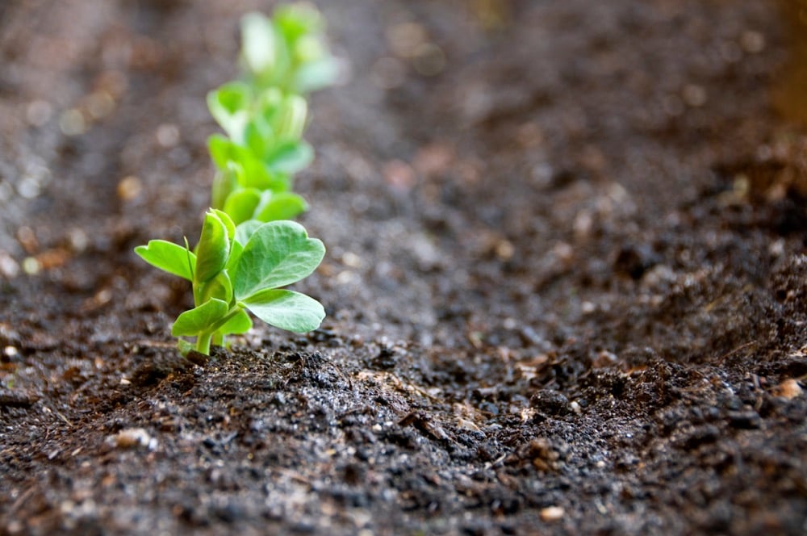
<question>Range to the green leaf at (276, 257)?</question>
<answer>23.0 cm.</answer>
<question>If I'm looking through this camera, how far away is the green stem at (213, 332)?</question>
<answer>Roughly 24.0 cm.</answer>
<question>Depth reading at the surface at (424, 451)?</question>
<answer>Around 22.4 cm.</answer>
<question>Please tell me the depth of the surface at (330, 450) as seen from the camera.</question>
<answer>Somewhere near 21.8 cm.</answer>
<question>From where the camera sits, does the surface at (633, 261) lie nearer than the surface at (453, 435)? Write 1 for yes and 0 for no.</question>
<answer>0</answer>
